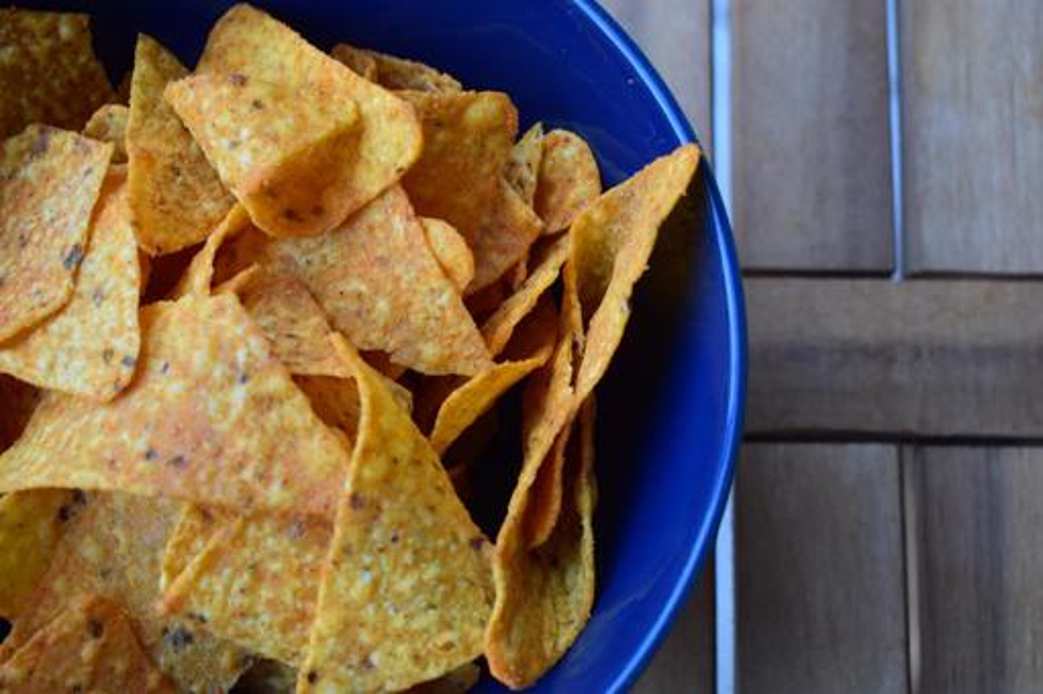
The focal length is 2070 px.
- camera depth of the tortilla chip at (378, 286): 39.8 cm
